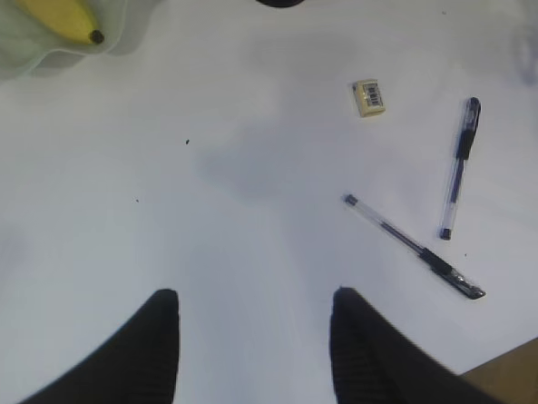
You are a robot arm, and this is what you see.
Please report the distance between the fingertips and the pens at 412,245. Round it.
Answer:
approx. 13 inches
Is the gripper lined up with the eraser at 368,98 to within 2 inches? (yes/no)
Answer:
no
Give me the depth of the eraser at 368,98. Round it.
Answer:
approx. 16 inches
